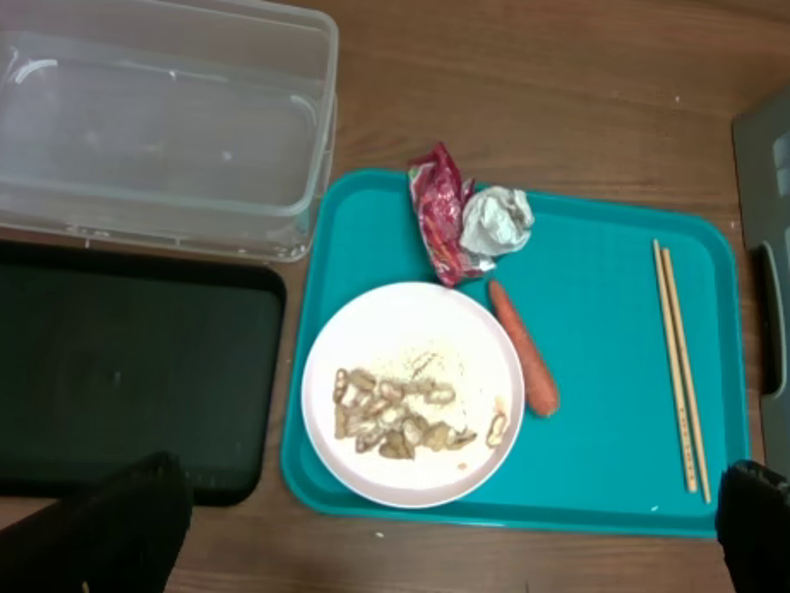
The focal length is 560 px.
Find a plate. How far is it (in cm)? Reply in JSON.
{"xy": [406, 321], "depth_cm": 49.1}
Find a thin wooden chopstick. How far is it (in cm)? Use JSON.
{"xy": [665, 304], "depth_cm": 54.8}
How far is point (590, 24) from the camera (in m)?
0.64
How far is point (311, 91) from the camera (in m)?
0.54
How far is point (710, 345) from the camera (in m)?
0.54
